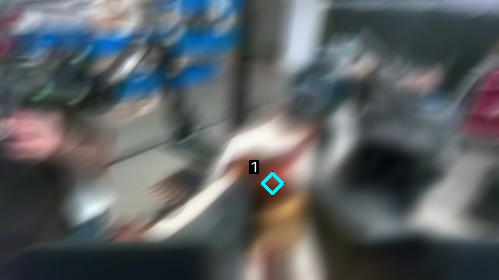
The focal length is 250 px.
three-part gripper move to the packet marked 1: 0.3 cm left, 0.9 cm up and 1.5 cm back
